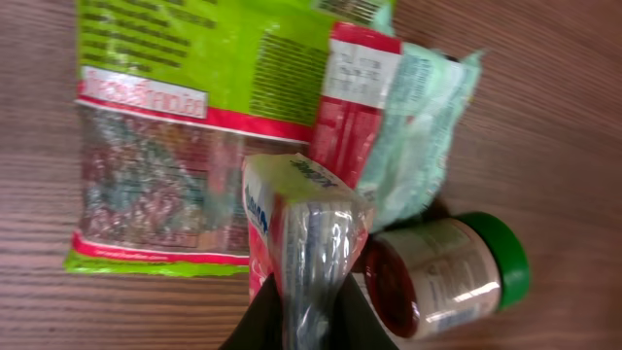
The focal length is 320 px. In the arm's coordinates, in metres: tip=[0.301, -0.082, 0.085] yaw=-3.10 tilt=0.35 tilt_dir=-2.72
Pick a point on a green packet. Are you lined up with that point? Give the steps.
Green packet: pixel (201, 68)
Spot straight below the gripper: (308, 287)
Gap right in the picture ≈ -0.024 m
Gap up in the picture ≈ 0.062 m
Picture right, in the arm's axes = (cos(yaw), sin(yaw)) = (cos(-3.10), sin(-3.10)) = (-0.999, -0.042)
Picture up, in the arm's axes = (-sin(yaw), cos(yaw)) = (0.042, -0.999)
Move = gap right × picture right + gap up × picture up = -0.024 × (-0.999, -0.042) + 0.062 × (0.042, -0.999) = (0.027, -0.061) m
New position = tip + move = (0.301, -0.082) + (0.027, -0.061) = (0.328, -0.143) m
Length of the move = √(0.027² + (-0.061)²) = 0.067 m
Lined up (within 0.02 m)? 0.067 ≥ 0.02, so no
